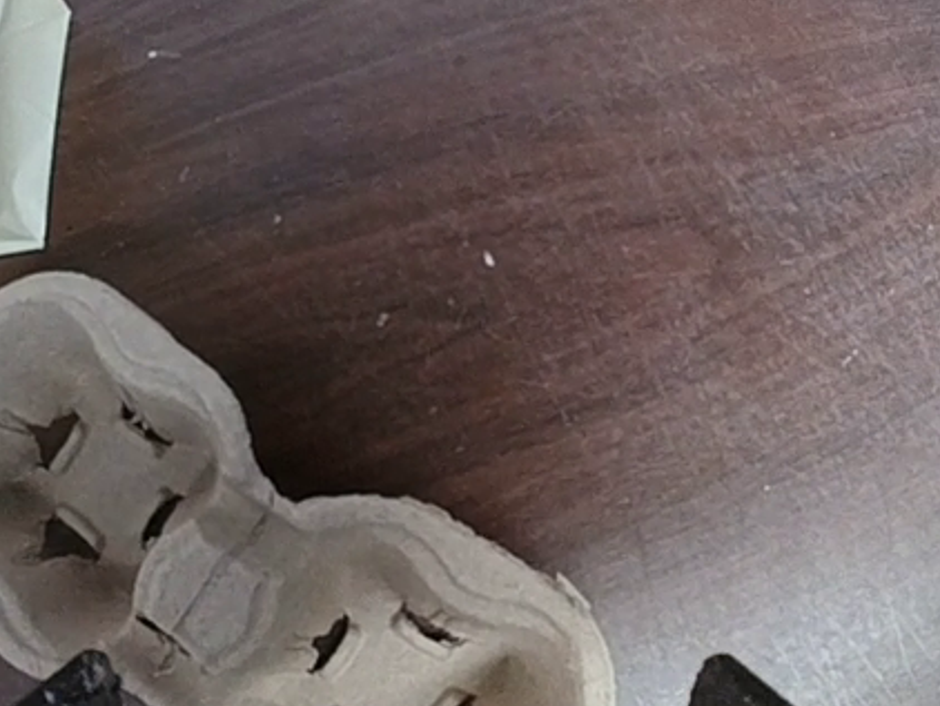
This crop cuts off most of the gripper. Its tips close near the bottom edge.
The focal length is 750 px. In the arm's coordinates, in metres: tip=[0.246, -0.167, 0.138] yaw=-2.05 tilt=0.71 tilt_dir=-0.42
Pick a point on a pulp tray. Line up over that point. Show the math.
Pulp tray: pixel (248, 562)
Where the gripper would land: (424, 617)
Gap right in the image ≈ -0.044 m
Gap up in the image ≈ 0.014 m
Image right, in the arm's axes = (cos(yaw), sin(yaw)) = (cos(-2.05), sin(-2.05)) = (-0.461, -0.887)
Image up, in the arm's axes = (-sin(yaw), cos(yaw)) = (0.887, -0.461)
Move = gap right * image right + gap up * image up = -0.044 * (-0.461, -0.887) + 0.014 * (0.887, -0.461) = (0.033, 0.033) m
Target = tip + move = (0.246, -0.167) + (0.033, 0.033) = (0.279, -0.134) m
Distance to move = sqrt(0.033^2 + 0.033^2) = 0.047 m
Lined up before the move (within 0.02 m)? 0.047 >= 0.02, so no
